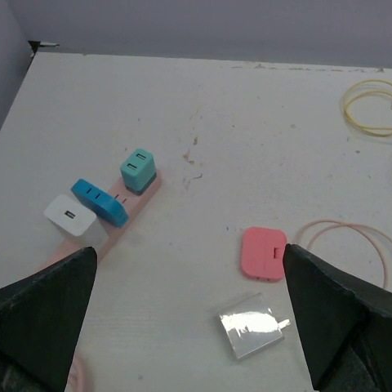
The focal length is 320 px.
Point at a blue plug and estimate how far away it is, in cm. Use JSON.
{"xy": [99, 201], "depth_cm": 34.3}
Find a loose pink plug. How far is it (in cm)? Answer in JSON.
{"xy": [263, 254], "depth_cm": 39.0}
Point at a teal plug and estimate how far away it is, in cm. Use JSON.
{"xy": [138, 168], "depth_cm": 38.0}
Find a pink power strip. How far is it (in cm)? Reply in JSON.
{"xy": [131, 204], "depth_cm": 40.7}
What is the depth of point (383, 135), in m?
0.512
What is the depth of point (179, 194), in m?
0.448
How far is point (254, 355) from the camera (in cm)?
34.7
